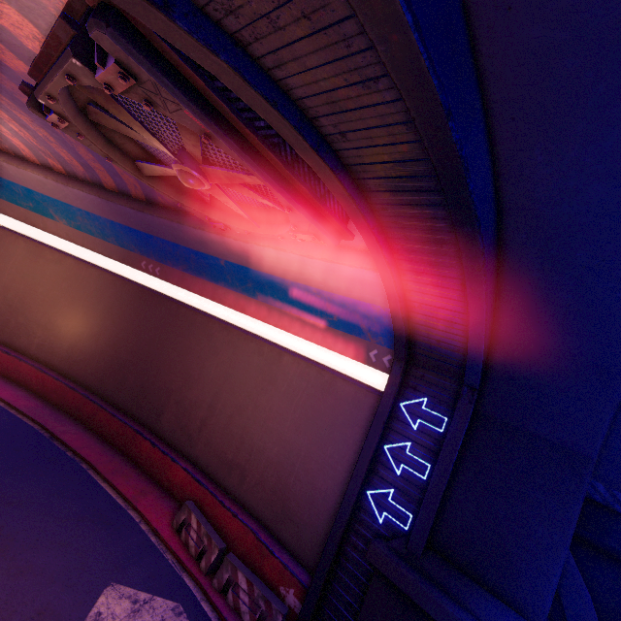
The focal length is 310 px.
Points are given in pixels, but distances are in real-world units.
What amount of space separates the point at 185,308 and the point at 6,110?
9.84m

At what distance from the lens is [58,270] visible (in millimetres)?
18578

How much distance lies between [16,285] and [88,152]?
12.1m

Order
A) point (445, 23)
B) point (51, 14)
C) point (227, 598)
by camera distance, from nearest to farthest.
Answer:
1. point (445, 23)
2. point (51, 14)
3. point (227, 598)

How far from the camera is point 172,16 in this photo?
307 centimetres

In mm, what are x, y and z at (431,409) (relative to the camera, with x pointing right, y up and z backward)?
(3590, -2955, -9227)

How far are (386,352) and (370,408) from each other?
2.09 metres

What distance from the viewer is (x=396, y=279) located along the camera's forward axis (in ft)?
25.9

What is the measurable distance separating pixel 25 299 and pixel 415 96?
23.8 meters

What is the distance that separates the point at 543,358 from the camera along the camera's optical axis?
7289mm

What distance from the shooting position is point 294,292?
40.8ft

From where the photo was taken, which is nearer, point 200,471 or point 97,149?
point 97,149

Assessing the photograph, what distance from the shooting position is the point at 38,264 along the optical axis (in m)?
18.8

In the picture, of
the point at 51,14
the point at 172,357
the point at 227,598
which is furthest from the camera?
the point at 172,357

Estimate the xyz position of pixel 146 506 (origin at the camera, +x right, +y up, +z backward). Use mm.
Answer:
(-6439, -7655, -12156)

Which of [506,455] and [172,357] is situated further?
[172,357]

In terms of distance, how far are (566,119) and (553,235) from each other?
2270mm

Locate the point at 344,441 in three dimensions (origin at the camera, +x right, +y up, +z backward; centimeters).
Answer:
(122, -462, -1098)

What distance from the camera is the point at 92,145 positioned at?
7500mm

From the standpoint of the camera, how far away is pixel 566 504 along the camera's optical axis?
706cm

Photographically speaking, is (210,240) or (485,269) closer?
(485,269)

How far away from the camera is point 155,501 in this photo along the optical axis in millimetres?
12641

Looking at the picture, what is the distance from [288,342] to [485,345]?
8140 millimetres
